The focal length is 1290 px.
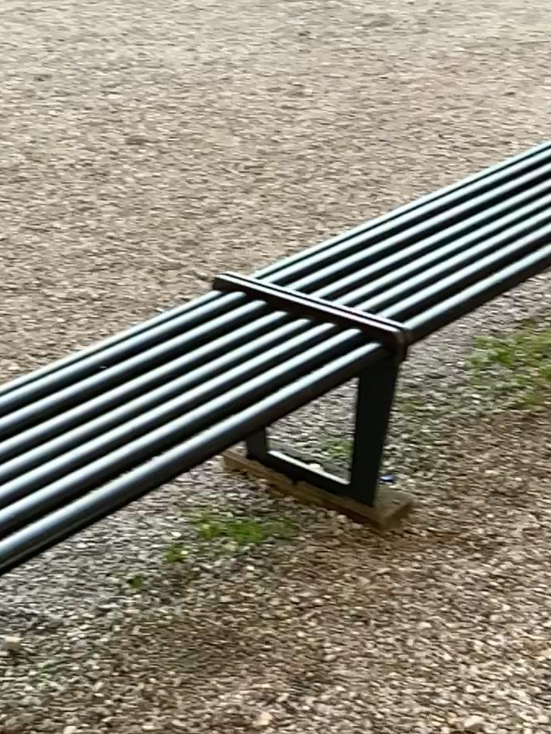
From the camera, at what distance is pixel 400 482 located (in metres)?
3.06

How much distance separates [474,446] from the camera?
3231 mm

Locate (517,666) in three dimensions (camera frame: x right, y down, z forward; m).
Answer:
(0.46, 0.57, 2.44)

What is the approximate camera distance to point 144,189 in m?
4.97

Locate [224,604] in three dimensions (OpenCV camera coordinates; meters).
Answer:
(-0.11, 0.49, 2.65)

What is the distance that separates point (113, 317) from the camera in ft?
13.5

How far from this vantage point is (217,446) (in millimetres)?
2433

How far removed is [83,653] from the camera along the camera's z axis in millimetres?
2508

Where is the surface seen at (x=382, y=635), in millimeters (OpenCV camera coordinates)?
(212, 531, 2542)

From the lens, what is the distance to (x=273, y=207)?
4800 mm

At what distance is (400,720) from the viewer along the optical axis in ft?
7.55

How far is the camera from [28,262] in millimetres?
4453
